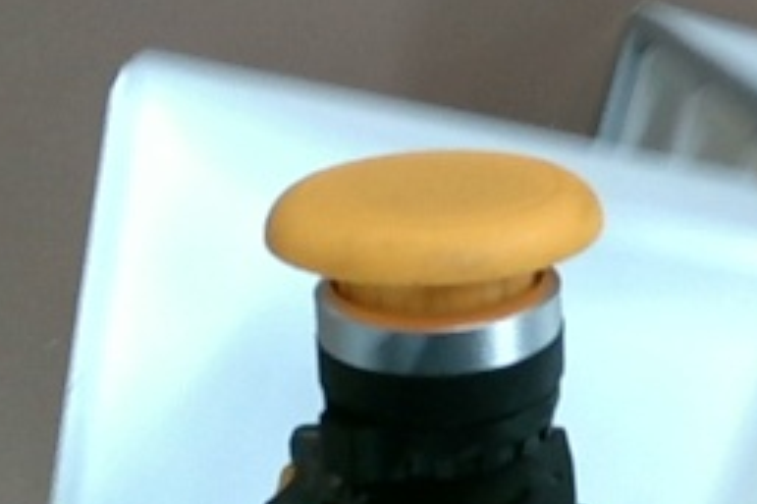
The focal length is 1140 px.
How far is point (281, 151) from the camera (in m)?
0.244
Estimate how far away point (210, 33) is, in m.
0.468
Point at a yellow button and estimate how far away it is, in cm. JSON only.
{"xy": [416, 231], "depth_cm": 12.5}
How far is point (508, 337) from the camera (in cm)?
12.7
